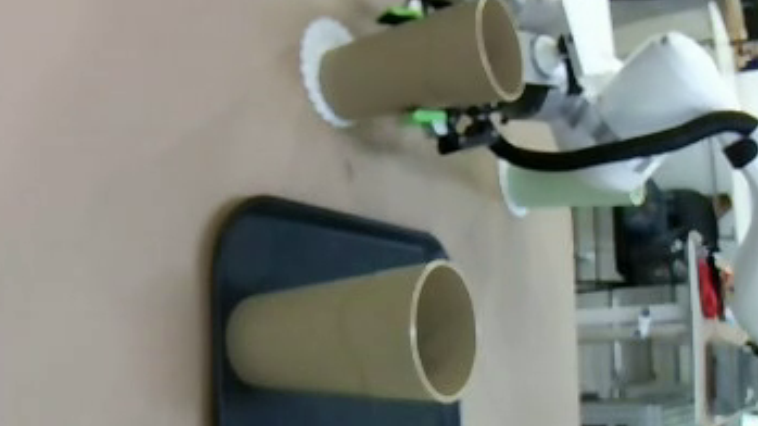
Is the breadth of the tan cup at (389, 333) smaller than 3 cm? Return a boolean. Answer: false
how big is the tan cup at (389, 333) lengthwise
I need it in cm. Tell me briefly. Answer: Maybe 16.9 cm.
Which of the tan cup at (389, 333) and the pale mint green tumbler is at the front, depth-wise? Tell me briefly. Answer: Closer: the tan cup
